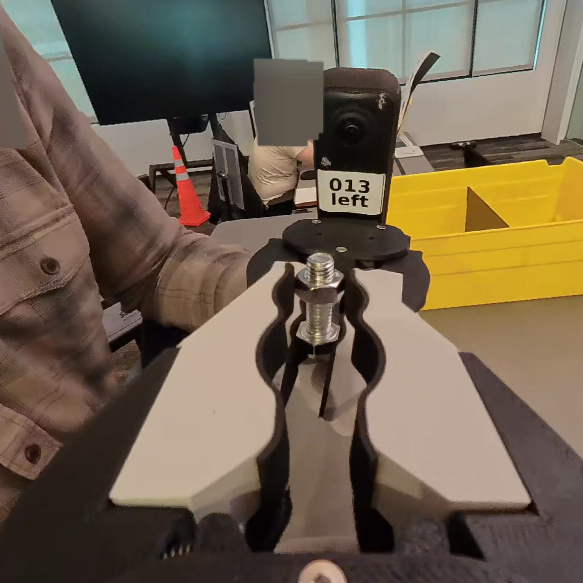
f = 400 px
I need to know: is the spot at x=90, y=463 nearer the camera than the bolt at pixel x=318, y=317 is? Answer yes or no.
Yes.
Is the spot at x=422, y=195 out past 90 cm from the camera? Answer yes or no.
No.
